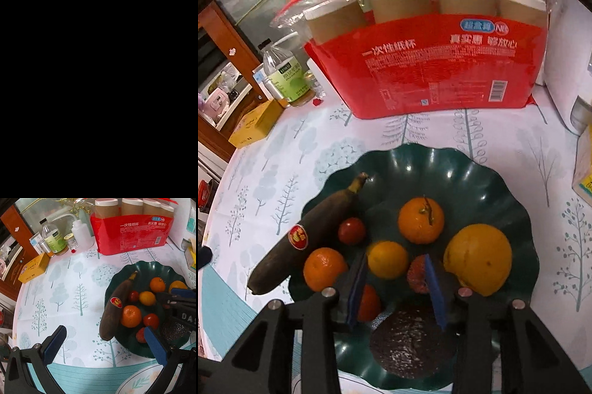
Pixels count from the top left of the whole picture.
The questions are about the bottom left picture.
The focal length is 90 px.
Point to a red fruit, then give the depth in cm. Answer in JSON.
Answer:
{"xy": [140, 335], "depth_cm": 15.1}

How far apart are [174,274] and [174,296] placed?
159 mm

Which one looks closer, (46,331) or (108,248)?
(46,331)

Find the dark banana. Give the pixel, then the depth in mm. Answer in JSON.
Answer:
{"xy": [115, 306], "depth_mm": 163}

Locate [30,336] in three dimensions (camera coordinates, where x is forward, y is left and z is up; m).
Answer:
(0.239, 0.241, -0.139)

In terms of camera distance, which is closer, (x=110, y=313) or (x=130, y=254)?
(x=110, y=313)

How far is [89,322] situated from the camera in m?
0.215

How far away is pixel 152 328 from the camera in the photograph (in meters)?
0.090

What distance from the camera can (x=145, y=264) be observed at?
22.1 centimetres

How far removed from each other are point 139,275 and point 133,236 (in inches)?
4.82

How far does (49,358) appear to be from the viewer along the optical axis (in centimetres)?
6.4

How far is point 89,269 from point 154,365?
322 millimetres

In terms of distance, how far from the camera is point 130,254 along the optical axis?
279mm

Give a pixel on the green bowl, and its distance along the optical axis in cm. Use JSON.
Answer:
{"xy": [147, 268], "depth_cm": 22.0}

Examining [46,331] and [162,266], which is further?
[46,331]

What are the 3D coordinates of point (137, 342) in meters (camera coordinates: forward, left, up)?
(0.158, -0.080, -0.095)

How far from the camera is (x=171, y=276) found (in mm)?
194

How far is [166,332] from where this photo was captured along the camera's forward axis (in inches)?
5.12

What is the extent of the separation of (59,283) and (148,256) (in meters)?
0.317

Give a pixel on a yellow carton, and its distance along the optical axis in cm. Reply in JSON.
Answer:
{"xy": [32, 270], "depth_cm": 32.4}

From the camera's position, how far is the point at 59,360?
18.8 centimetres
